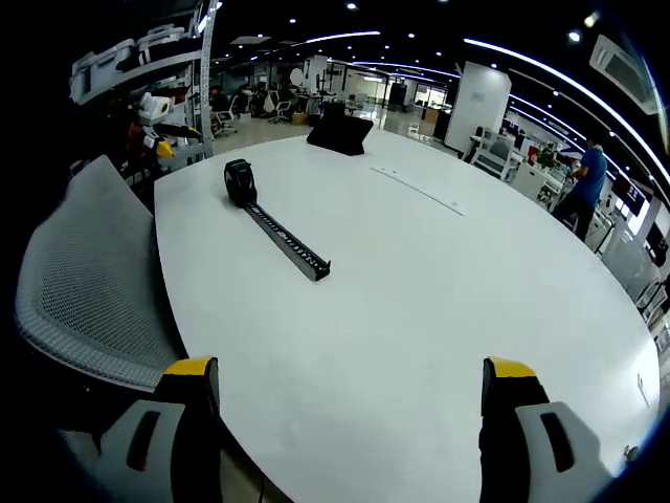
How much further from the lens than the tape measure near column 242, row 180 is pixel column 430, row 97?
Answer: Around 448.7 cm
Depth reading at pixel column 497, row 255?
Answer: Around 39.3 cm
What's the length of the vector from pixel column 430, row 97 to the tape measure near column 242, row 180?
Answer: Around 689.2 cm
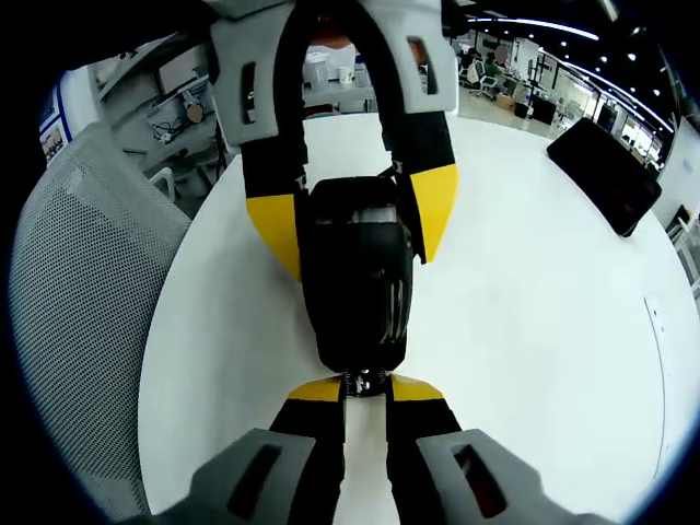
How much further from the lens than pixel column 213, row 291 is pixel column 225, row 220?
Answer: Around 5.1 cm
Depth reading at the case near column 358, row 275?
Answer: Around 8.0 cm
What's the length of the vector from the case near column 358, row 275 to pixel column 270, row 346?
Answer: Around 9.6 cm
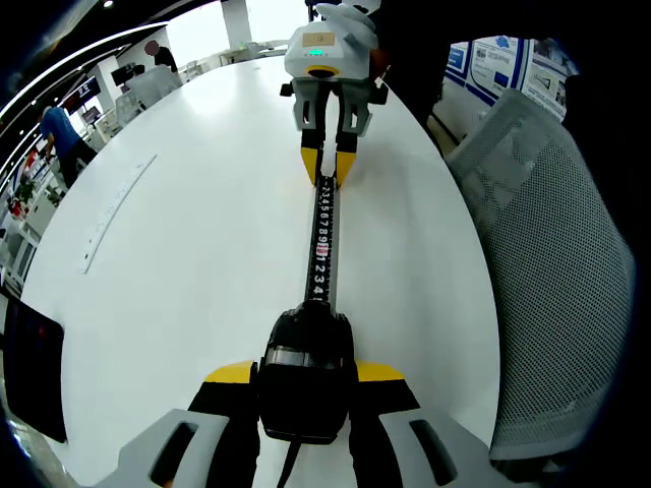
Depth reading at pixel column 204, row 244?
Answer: Around 22.2 cm
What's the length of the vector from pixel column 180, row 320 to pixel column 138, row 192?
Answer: Around 29.3 cm
